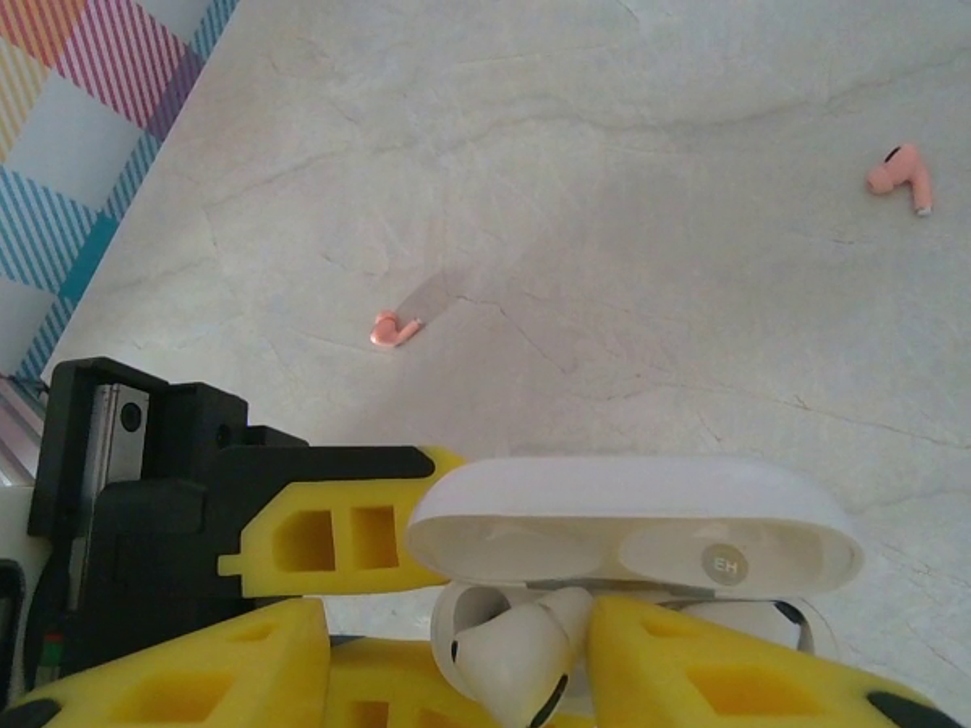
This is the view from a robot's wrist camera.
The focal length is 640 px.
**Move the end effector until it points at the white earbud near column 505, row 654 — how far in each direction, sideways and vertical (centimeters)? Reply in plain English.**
You'd go 0.7 centimeters right and 0.1 centimeters down.

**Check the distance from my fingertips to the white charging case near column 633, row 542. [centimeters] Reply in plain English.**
2.9 centimeters in a straight line.

